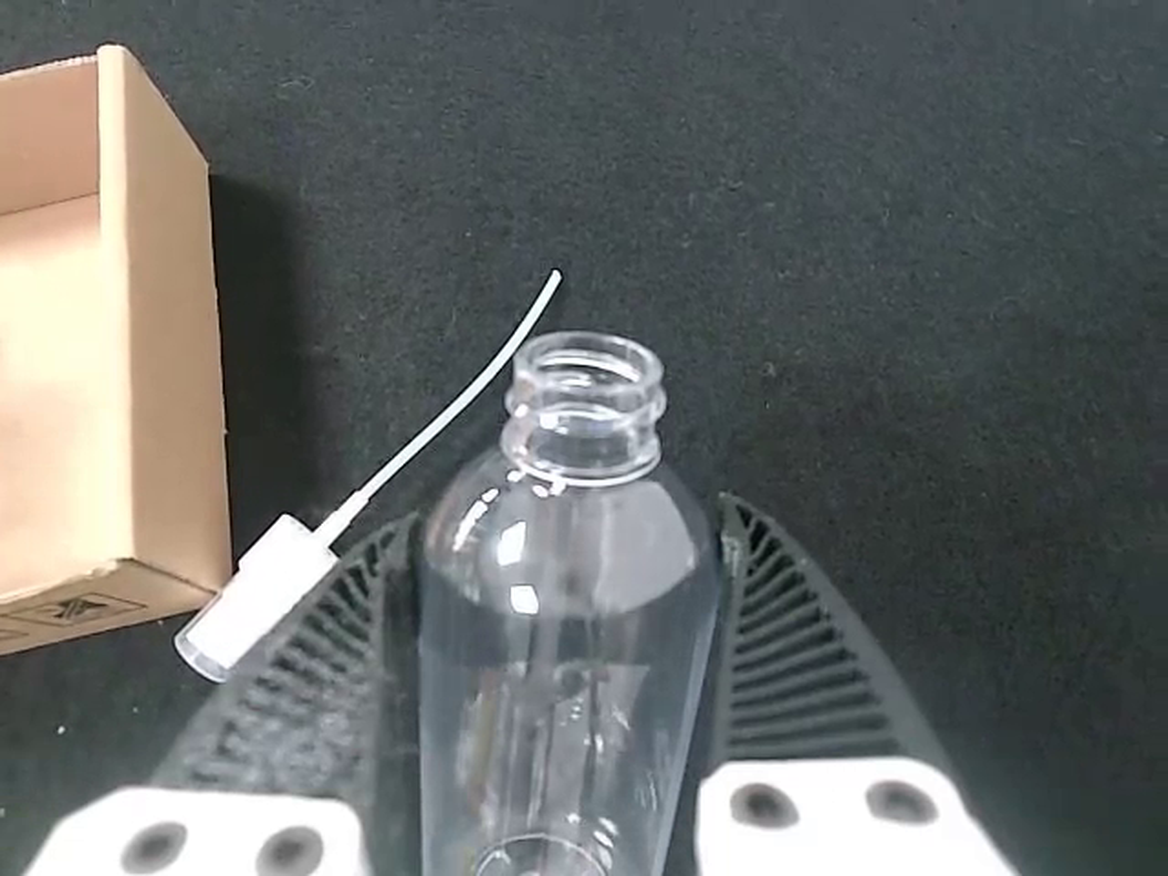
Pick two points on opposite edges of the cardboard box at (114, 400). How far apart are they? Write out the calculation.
Real size ≈ 15.9 cm
Opposite edges: (114, 46), (114, 626)
Size in the image = 626 - 46 = 580 px
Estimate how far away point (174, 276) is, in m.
0.230
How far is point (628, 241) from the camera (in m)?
0.258
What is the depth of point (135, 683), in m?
0.222
